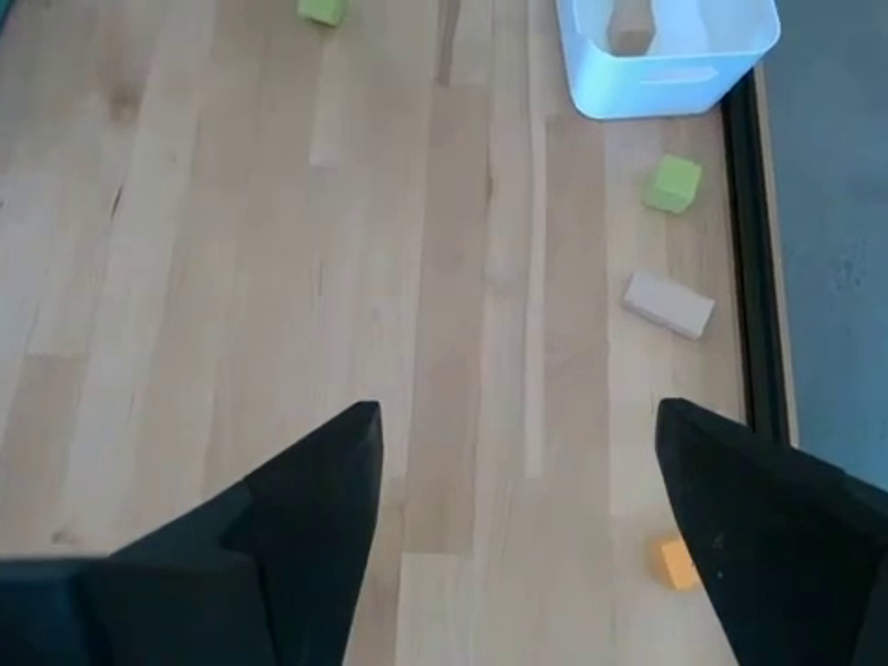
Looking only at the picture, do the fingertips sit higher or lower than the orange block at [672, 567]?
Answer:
higher
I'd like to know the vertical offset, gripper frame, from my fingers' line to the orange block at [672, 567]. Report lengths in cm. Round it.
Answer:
23 centimetres down
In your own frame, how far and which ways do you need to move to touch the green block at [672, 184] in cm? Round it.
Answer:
15 centimetres right, 0 centimetres up and 36 centimetres forward
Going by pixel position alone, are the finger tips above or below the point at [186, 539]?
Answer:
above
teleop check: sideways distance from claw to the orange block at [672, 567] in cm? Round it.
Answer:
13 centimetres right
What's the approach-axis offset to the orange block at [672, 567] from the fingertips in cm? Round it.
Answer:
21 centimetres
